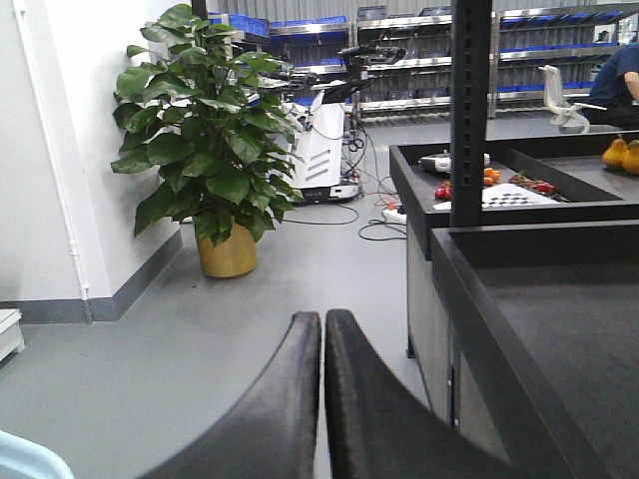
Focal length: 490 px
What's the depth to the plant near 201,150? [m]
Along the camera's viewing axis, the plant near 201,150 is 2.210 m out.
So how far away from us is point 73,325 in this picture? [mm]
The distance between the lens and point 73,325 is 2136 mm.
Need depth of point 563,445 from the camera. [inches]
In this image, the depth of point 563,445 is roughly 15.1 in.
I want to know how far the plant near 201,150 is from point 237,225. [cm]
The straight-line distance between the plant near 201,150 and point 237,225 is 39.2 cm.
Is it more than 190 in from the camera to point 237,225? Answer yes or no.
No.
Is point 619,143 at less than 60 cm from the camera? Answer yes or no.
No.
